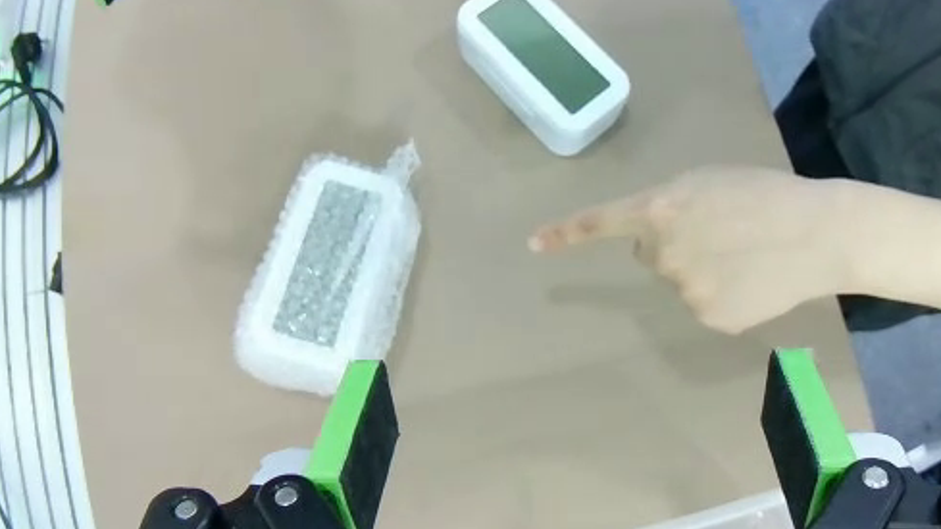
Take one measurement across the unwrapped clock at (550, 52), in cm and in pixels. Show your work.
Actual span ≈ 7.9 cm
Edges: (502, 101), (577, 26)
Span in pixels = sqrt((577 - 502)^2 + (101 - 26)^2) = 106 px
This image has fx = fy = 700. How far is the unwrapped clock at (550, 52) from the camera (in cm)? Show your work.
Depth = focal length * actual span / span in pixels = 700 * 7.9 / 106 = 52.2 cm
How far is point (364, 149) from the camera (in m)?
0.518
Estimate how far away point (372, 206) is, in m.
0.449
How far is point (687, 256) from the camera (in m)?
0.336
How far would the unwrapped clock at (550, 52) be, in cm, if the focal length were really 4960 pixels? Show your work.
Depth = focal length * actual span / span in pixels = 4960 * 7.9 / 106 = 369.7 cm
